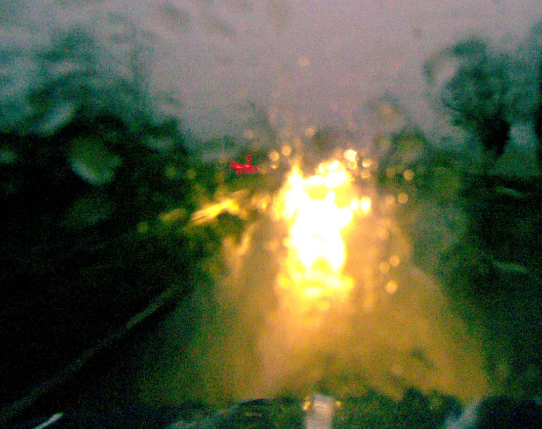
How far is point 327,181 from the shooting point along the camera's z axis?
71.2ft

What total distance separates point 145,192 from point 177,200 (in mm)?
1833

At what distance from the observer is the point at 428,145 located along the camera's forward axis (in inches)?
2457

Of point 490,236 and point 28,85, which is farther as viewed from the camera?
point 28,85

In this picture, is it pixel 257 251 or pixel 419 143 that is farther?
pixel 419 143

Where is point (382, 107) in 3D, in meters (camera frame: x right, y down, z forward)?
(10.39, -9.79, 39.75)

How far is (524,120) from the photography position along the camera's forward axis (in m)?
33.4

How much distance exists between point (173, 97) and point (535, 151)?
31482 millimetres

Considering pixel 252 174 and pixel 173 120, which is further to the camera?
pixel 252 174

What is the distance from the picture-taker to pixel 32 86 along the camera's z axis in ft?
104

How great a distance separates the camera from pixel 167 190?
26.1m

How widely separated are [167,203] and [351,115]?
34.8 metres

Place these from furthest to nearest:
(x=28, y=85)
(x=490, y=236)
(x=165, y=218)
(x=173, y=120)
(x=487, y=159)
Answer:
(x=173, y=120) > (x=487, y=159) > (x=28, y=85) > (x=165, y=218) > (x=490, y=236)

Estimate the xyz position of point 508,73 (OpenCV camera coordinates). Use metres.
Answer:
(20.76, -12.23, 36.15)

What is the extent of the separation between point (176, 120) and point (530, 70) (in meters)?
35.2

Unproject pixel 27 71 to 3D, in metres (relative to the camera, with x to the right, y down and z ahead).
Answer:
(-16.08, -9.71, 31.68)

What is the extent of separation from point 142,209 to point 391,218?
45.9 ft

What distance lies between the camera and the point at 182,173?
29504 mm

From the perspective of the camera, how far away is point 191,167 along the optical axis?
3443 centimetres

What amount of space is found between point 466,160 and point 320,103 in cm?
2665

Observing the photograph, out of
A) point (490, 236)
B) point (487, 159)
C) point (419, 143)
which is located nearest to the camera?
point (490, 236)

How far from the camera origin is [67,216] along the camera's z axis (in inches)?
818

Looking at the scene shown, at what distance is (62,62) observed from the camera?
11.5 metres
